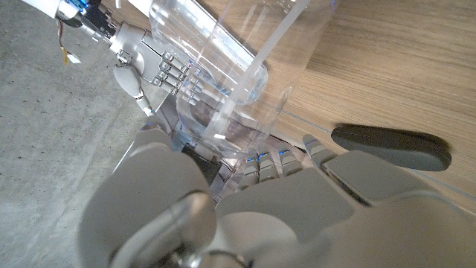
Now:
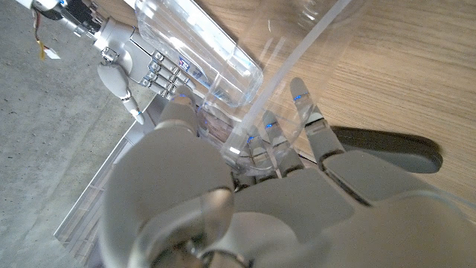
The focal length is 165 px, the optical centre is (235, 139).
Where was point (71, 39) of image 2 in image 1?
[91, 44]
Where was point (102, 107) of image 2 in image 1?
[119, 106]
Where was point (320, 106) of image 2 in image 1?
[325, 103]
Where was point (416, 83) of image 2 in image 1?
[417, 81]
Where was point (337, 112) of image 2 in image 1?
[342, 109]
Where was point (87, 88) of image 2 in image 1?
[106, 89]
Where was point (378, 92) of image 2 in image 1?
[381, 90]
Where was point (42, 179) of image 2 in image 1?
[69, 172]
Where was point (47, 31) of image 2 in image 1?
[71, 37]
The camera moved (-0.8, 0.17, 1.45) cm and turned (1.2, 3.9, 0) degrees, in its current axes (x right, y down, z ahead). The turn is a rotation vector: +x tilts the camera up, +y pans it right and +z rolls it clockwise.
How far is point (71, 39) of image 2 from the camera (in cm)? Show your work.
In image 1: (91, 44)
Lens distortion: small, but non-square pixels can throw off triangulation
Depth by eye ≈ 58.0 cm
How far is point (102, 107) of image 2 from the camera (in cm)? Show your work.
In image 1: (119, 106)
Lens distortion: small
Without the rotation = (119, 106) rotated by (-1.2, -3.9, 0) degrees = (102, 108)
Shift in y = 108 - 107 = 1 px, too small to triangulate
Depth by eye ≈ 75.7 cm
